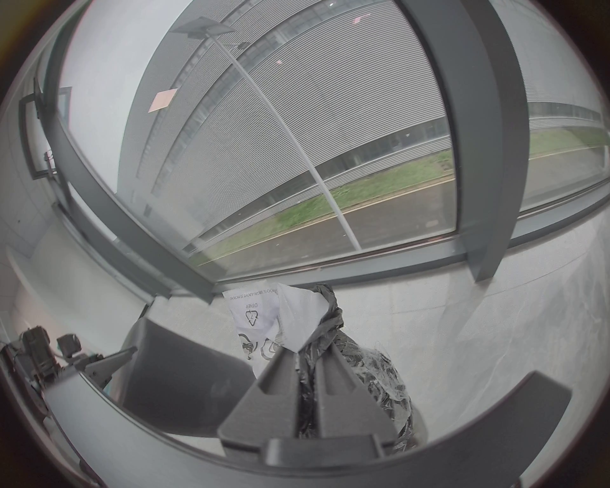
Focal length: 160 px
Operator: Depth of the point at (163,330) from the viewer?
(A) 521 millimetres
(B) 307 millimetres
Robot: (B) 307 millimetres
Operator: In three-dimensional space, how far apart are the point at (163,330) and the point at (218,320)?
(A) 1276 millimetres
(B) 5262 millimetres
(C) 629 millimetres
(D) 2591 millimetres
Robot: (C) 629 millimetres
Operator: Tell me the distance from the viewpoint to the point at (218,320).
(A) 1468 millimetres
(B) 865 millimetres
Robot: (B) 865 millimetres
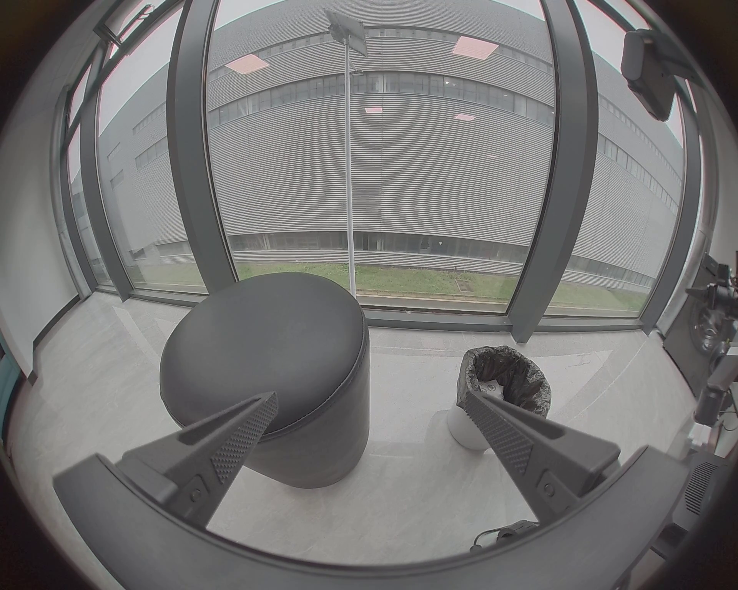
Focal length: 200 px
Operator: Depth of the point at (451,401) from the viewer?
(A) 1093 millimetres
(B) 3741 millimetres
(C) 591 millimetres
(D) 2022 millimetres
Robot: (C) 591 millimetres
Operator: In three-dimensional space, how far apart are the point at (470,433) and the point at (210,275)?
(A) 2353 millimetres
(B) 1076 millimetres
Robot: (B) 1076 millimetres
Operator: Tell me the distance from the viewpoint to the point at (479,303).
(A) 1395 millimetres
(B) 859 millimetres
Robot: (B) 859 millimetres
